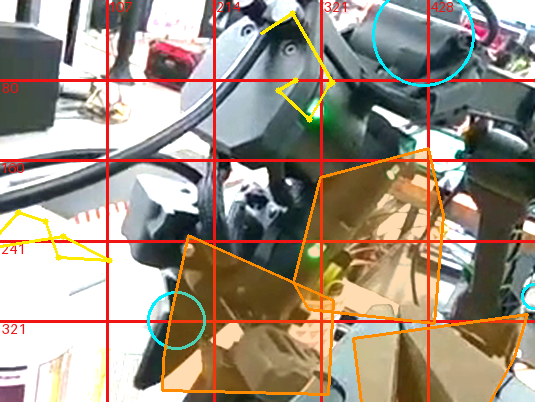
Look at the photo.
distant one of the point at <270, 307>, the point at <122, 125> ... the point at <122, 125>
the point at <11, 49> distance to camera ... 327 cm
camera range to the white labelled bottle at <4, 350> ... 29 cm
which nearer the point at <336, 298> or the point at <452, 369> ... the point at <452, 369>
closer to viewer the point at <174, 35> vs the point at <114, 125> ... the point at <114, 125>
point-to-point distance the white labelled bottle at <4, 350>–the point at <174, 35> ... 561 cm
